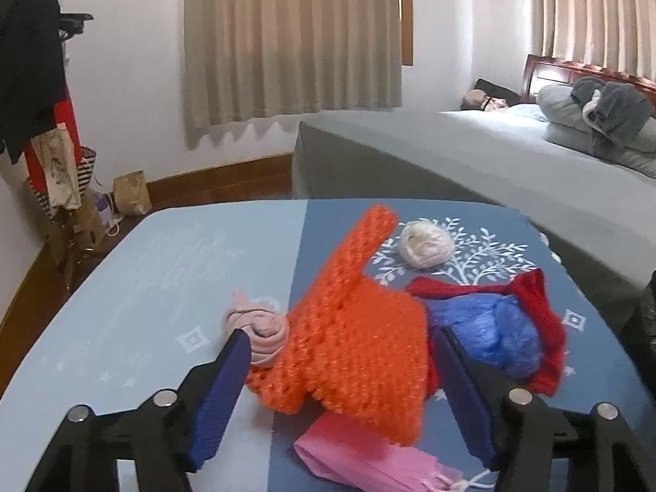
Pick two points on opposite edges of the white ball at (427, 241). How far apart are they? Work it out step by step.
Real size ≈ 5.1 cm
Edges: (410, 268), (438, 225)
Size in pixels = √((438 - 410)² + (268 - 225)²) = 51 px
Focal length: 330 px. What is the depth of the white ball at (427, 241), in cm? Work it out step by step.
Distance from the camera = focal length × real size / size in pixels = 330 × 5.1 / 51 = 33.0 cm
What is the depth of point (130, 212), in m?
1.65
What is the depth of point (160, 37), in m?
1.36
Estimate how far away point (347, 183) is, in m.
1.31
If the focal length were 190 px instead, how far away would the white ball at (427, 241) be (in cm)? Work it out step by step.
Distance from the camera = focal length × real size / size in pixels = 190 × 5.1 / 51 = 19.0 cm
